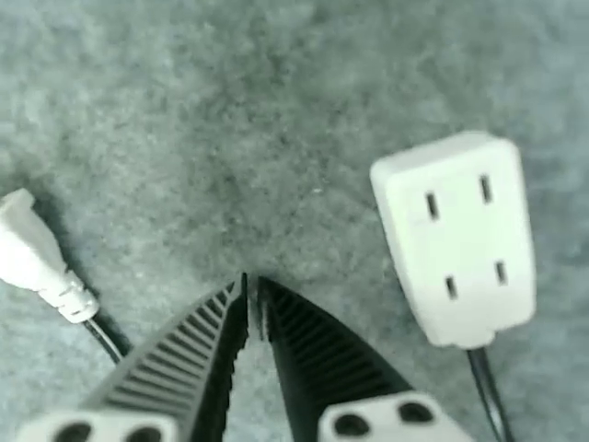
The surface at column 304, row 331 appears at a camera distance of 0.10 m.
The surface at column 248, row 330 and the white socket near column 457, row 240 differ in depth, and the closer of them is the white socket near column 457, row 240.
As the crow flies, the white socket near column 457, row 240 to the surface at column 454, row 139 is 0.02 m.
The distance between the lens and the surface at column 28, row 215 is 0.10 m.
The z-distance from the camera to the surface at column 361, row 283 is 0.11 m.
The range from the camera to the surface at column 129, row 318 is 0.12 m.
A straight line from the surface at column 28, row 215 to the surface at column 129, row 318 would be 0.04 m long.
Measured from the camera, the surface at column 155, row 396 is 0.08 m away.
